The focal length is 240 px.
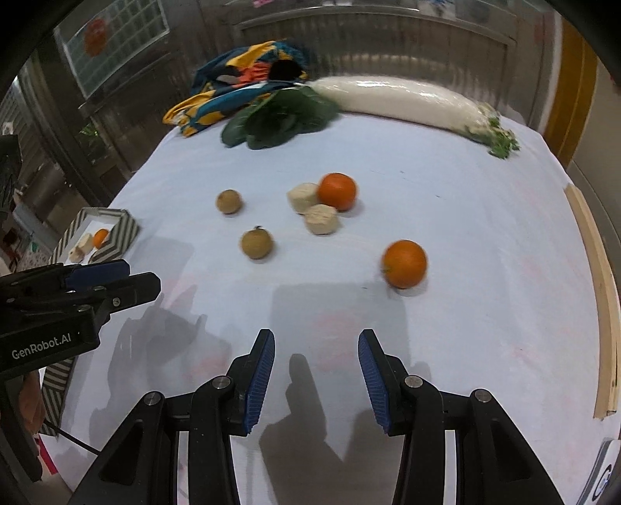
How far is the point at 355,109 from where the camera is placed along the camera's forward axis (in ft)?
0.988

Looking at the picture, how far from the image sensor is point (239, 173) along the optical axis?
0.264 meters

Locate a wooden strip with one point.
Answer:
(598, 287)

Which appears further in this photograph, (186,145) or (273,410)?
(186,145)

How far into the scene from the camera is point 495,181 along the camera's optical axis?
0.677 feet

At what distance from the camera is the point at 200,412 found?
61mm

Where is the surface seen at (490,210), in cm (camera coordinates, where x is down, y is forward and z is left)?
(-6.6, 18.6, -18.1)

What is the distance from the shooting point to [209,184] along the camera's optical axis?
26.5 centimetres

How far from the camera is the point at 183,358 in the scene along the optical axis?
0.158 m

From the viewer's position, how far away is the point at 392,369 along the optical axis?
8.5cm

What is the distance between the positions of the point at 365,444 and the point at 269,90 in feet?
1.690

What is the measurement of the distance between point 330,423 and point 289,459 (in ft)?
0.118

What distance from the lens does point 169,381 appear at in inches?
5.86

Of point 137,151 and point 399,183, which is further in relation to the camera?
point 137,151

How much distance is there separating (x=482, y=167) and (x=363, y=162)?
0.158 m

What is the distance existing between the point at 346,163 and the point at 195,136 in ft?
1.113

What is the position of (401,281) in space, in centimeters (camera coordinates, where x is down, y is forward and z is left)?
(0.3, 14.9, -5.8)

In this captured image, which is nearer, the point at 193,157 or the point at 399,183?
the point at 399,183
